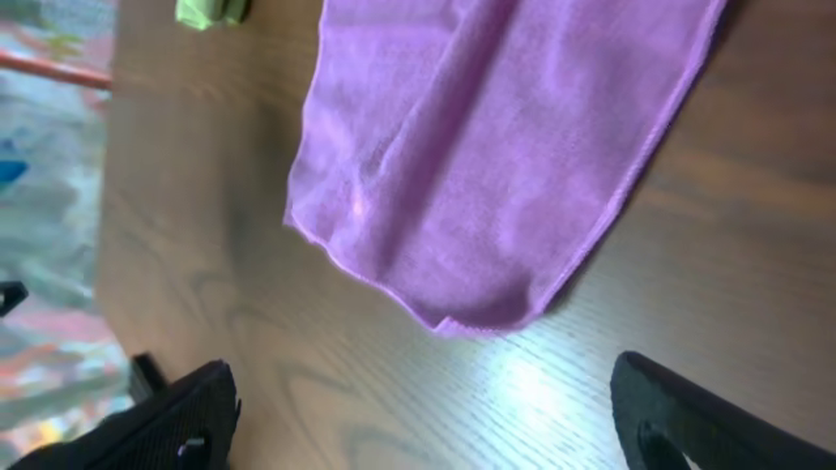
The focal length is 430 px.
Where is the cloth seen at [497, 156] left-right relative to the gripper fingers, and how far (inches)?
Right 1.7in.

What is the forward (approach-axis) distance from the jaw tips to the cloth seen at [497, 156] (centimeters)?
15.2cm.

